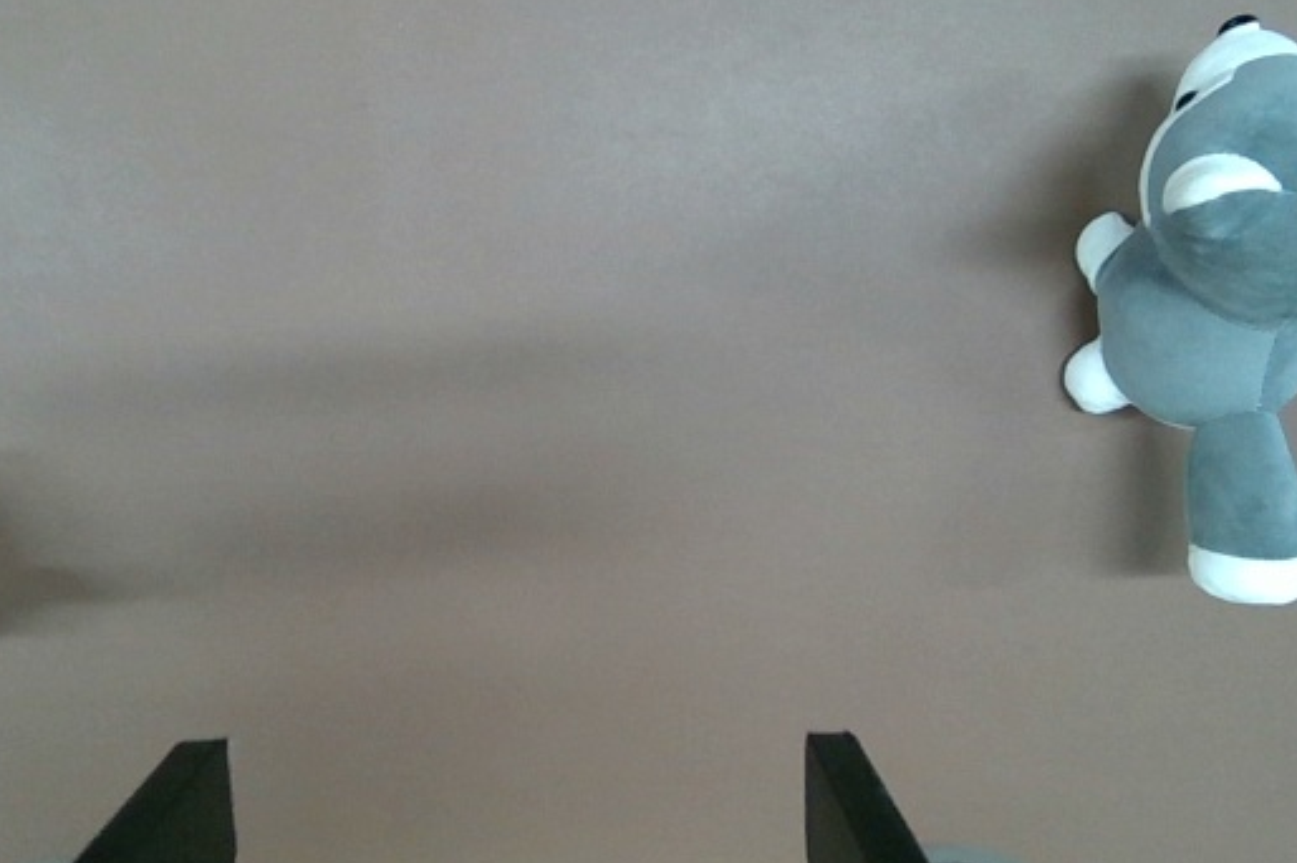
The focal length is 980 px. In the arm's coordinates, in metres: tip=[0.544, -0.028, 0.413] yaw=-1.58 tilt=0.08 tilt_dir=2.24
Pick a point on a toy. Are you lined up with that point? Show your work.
Toy: pixel (1260, 240)
Where the gripper would land: (603, 380)
Offset right in the image ≈ 0.276 m
Offset up in the image ≈ 0.082 m
Image right, in the arm's axes = (cos(yaw), sin(yaw)) = (cos(-1.58), sin(-1.58)) = (-0.009, -1.000)
Image up, in the arm's axes = (-sin(yaw), cos(yaw)) = (1.000, -0.009)
Move = offset right × image right + offset up × image up = 0.276 × (-0.009, -1.000) + 0.082 × (1.000, -0.009) = (0.080, -0.277) m
Target = tip + move = (0.544, -0.028) + (0.080, -0.277) = (0.624, -0.305) m
Length of the move = √(0.080² + (-0.277)²) = 0.288 m
Lined up (within 0.02 m)? 0.288 ≥ 0.02, so no
